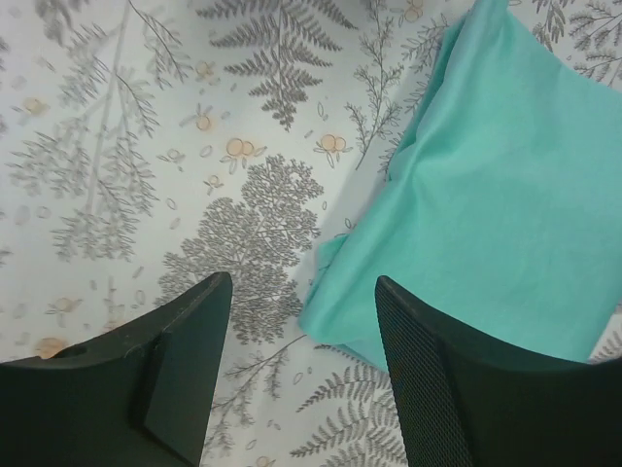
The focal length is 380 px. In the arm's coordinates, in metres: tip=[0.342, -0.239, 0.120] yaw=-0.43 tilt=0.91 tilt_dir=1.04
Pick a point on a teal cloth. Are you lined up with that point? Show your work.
Teal cloth: pixel (493, 219)
Going straight down, the gripper lands at: (284, 269)
Gap right in the picture ~ 0.125 m
Gap up in the picture ~ 0.031 m
Picture right, in the arm's axes = (cos(yaw), sin(yaw)) = (cos(-0.43), sin(-0.43)) = (0.909, -0.417)
Picture up, in the arm's axes = (-sin(yaw), cos(yaw)) = (0.417, 0.909)
Move = gap right * picture right + gap up * picture up = 0.125 * (0.909, -0.417) + 0.031 * (0.417, 0.909) = (0.127, -0.024) m
New position = tip + move = (0.342, -0.239) + (0.127, -0.024) = (0.469, -0.263) m
Length of the move = sqrt(0.127**2 + (-0.024)**2) = 0.129 m
Lined up (within 0.02 m)? 0.129 >= 0.02, so no
